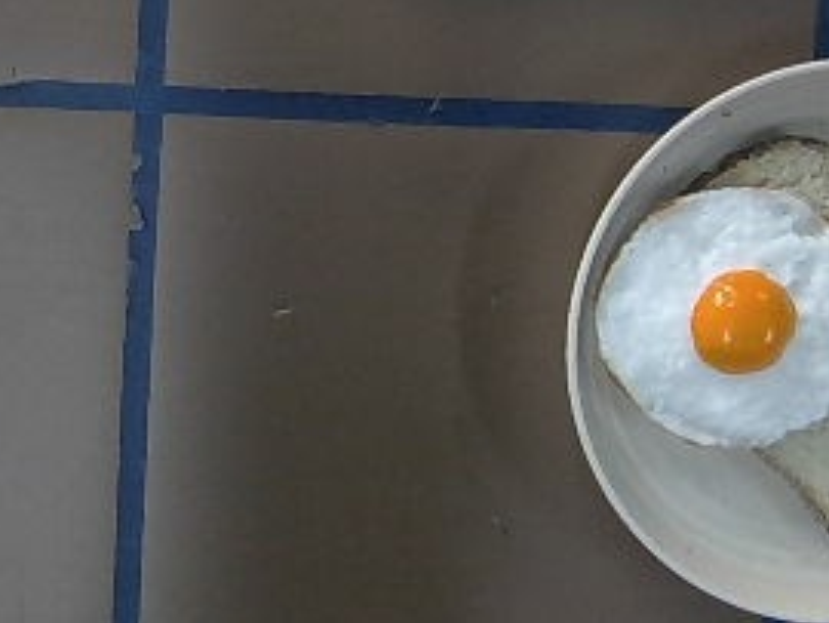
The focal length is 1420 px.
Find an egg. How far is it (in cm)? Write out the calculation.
Pixel: (726, 314)
Endpoints: (727, 191), (727, 443)
Size in pixels = 443 - 191 = 252 px
Physical size ≈ 8.7 cm
Depth = focal length · physical size / size in pixels = 1420 · 8.7 / 252 = 49.0 cm
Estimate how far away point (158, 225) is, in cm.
50.6
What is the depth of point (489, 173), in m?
0.508
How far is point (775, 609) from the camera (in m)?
0.502
